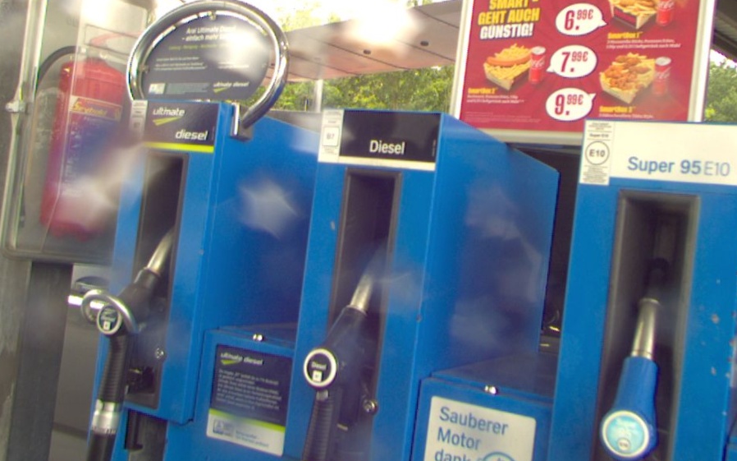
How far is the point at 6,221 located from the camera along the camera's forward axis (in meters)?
1.88

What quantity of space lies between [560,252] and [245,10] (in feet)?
2.73

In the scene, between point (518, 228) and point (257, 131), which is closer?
point (257, 131)

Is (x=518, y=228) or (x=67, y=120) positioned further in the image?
(x=67, y=120)

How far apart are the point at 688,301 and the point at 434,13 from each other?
1238 mm

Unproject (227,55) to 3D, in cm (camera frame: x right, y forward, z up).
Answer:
(-24, 137, 29)

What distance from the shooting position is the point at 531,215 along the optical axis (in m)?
1.54

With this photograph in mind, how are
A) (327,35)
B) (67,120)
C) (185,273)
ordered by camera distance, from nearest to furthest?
(67,120)
(185,273)
(327,35)

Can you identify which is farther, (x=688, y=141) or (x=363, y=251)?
(x=363, y=251)

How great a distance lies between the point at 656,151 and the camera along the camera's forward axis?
122cm

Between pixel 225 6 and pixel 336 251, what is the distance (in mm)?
517

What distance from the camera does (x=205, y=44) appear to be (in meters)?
1.46

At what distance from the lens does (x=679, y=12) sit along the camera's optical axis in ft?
4.07

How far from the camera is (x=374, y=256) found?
1.92m

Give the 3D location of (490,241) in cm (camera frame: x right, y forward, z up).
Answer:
(20, 135, -2)

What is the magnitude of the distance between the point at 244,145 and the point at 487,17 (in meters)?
0.46

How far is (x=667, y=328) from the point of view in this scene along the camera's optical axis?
2.30 meters

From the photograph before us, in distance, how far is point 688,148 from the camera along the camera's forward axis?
116 cm

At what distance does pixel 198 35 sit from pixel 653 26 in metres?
0.71

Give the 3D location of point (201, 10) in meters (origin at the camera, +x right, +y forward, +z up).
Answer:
(-0.28, 1.35, 0.36)

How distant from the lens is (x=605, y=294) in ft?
7.14

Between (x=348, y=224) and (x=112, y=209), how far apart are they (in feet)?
1.95

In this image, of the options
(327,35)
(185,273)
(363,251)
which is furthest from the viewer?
(327,35)
